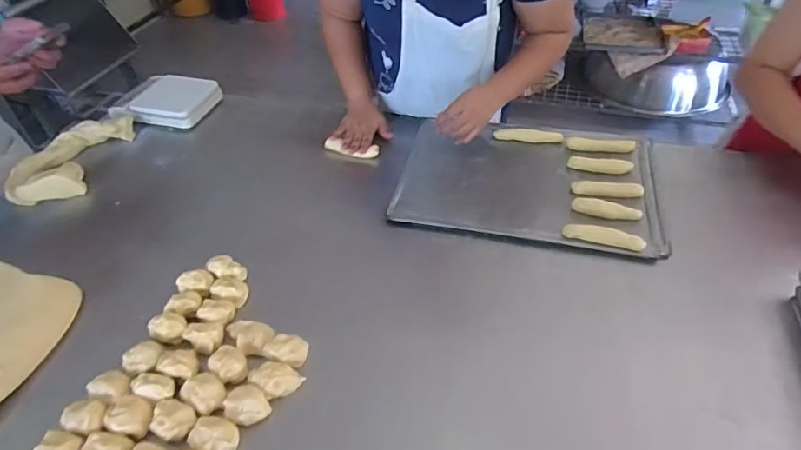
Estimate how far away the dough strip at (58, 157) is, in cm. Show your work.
Edges: (9, 201), (133, 118)
Physical size ≈ 30.6 cm
Size in the image = √((133 - 9)² + (201 - 118)²) = 149 px
Focal length ≈ 490 px
Distance from the camera = focal length × physical size / size in the image = 490 × 30.6 / 149 = 100.6 cm
